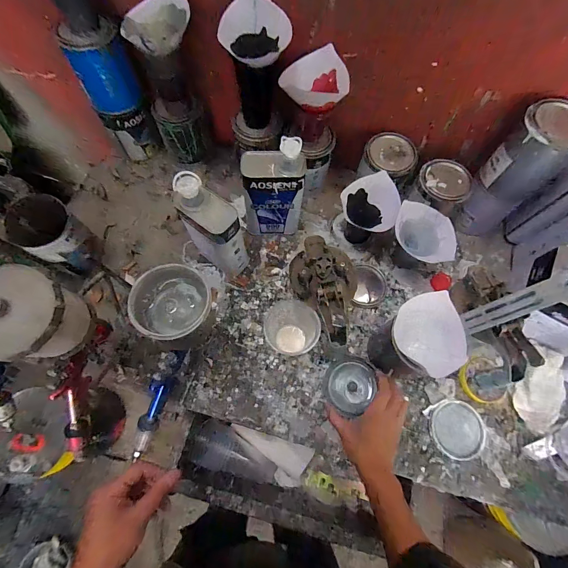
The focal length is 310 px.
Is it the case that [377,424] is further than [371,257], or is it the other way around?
[371,257]

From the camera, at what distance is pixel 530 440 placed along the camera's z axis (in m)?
0.538

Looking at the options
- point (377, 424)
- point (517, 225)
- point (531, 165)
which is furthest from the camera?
point (517, 225)

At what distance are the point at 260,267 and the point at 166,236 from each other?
9.11 inches

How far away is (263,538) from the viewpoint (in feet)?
1.751

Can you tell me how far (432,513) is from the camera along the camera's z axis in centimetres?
112.5

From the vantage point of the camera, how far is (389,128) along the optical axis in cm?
63.2

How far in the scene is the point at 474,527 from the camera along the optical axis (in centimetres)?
99.4

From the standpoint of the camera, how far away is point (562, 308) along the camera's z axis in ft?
1.568

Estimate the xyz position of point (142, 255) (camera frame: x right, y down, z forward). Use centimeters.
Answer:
(-31.1, -6.2, 67.3)

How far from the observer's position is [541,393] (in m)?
0.555

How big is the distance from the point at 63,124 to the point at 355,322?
107.7cm

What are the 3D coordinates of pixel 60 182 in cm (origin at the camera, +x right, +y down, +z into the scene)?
(-78.9, -35.8, 107.9)

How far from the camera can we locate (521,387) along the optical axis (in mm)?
552

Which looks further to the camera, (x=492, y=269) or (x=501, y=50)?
(x=492, y=269)

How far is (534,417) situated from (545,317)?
7.49 inches

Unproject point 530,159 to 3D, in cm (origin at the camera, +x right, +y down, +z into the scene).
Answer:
(41.2, -20.8, 51.2)

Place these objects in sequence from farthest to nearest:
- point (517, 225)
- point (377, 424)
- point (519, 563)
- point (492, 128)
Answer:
point (519, 563)
point (517, 225)
point (492, 128)
point (377, 424)

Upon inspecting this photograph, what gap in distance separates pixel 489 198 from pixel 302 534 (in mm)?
711

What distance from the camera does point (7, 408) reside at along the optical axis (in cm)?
55.5

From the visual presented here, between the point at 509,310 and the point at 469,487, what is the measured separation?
13.05 inches

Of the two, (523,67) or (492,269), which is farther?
(492,269)

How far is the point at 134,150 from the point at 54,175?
545 millimetres
